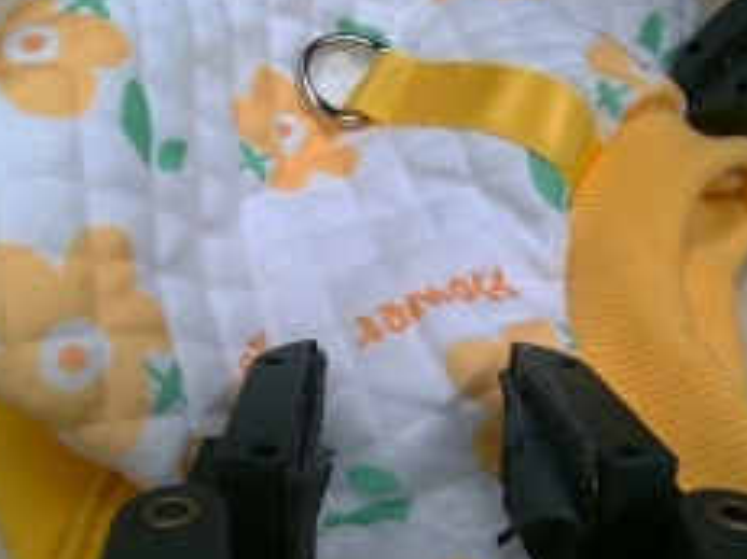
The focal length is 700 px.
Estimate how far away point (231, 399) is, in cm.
9.9
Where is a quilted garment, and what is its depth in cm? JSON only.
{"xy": [101, 218], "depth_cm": 9.1}
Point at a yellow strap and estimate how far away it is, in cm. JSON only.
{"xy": [506, 101], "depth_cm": 12.6}
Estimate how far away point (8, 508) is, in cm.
10.2
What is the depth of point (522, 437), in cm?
8.6
